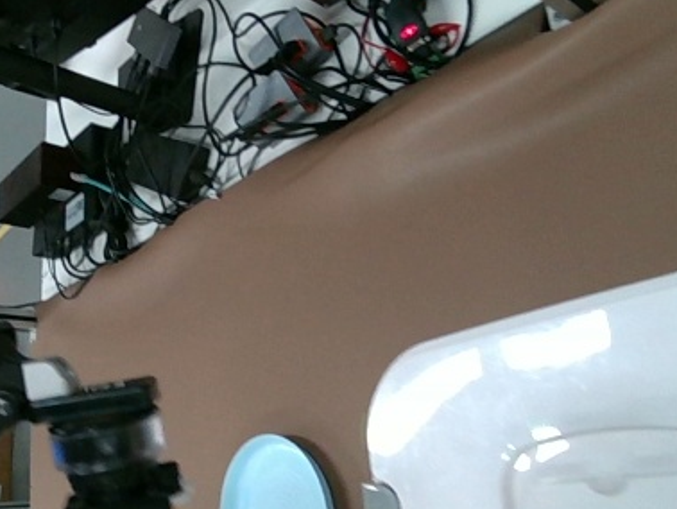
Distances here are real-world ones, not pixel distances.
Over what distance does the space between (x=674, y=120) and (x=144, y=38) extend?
795 millimetres

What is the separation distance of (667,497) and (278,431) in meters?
0.489

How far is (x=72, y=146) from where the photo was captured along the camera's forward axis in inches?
46.18

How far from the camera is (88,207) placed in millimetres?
1131

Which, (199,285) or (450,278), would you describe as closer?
(450,278)

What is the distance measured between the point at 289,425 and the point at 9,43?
0.678m

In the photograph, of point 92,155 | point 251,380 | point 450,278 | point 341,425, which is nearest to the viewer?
point 450,278

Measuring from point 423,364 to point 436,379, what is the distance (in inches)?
0.53

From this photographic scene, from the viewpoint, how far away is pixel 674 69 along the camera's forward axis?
0.537 metres

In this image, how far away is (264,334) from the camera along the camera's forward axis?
0.814 metres

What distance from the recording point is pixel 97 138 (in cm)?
115.4

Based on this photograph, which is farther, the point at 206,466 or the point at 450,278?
the point at 206,466

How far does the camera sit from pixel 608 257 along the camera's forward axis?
0.546 meters

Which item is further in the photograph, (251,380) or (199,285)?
(199,285)

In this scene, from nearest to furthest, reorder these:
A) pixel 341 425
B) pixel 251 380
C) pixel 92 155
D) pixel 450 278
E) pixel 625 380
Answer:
pixel 625 380, pixel 450 278, pixel 341 425, pixel 251 380, pixel 92 155

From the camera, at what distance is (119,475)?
187 millimetres

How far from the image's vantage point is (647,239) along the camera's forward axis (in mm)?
528

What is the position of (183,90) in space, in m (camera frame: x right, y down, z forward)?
(-0.233, -0.245, 1.035)

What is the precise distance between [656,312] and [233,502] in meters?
0.566

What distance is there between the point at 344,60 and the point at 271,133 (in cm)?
11.7

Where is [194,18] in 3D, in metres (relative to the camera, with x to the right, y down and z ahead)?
(-0.221, -0.358, 1.061)

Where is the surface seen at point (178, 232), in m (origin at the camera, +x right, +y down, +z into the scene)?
(-0.231, -0.032, 0.983)

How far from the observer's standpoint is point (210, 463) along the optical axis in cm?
84.9
